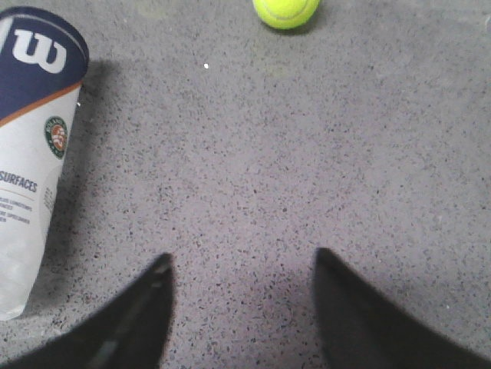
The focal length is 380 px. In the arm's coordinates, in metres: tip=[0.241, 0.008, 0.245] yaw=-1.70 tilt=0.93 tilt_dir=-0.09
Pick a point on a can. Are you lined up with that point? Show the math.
Can: at (43, 51)
Where the gripper would land if lowered vertically: (267, 351)
Gap right in the image ≈ -0.150 m
Gap up in the image ≈ 0.189 m
Image right, in the arm's axes = (cos(yaw), sin(yaw)) = (cos(-1.70), sin(-1.70)) = (-0.129, -0.992)
Image up, in the arm's axes = (-sin(yaw), cos(yaw)) = (0.992, -0.129)
Move = gap right * image right + gap up * image up = -0.150 * (-0.129, -0.992) + 0.189 * (0.992, -0.129) = (0.207, 0.124) m
Goal = tip + move = (0.241, 0.008) + (0.207, 0.124) = (0.448, 0.132) m
Length of the move = sqrt(0.207^2 + 0.124^2) = 0.241 m
Lined up (within 0.02 m)? 0.241 >= 0.02, so no
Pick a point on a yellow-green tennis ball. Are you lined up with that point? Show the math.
Yellow-green tennis ball: at (281, 14)
Where the gripper would land if lowered vertically: (267, 351)
Gap right in the image ≈ 0.028 m
Gap up in the image ≈ 0.280 m
Image right, in the arm's axes = (cos(yaw), sin(yaw)) = (cos(-1.70), sin(-1.70)) = (-0.129, -0.992)
Image up, in the arm's axes = (-sin(yaw), cos(yaw)) = (0.992, -0.129)
Move = gap right * image right + gap up * image up = 0.028 * (-0.129, -0.992) + 0.280 * (0.992, -0.129) = (0.274, -0.064) m
Goal = tip + move = (0.241, 0.008) + (0.274, -0.064) = (0.515, -0.056) m
Length of the move = sqrt(0.274^2 + (-0.064)^2) = 0.281 m
Lined up (within 0.02 m)? 0.281 >= 0.02, so no
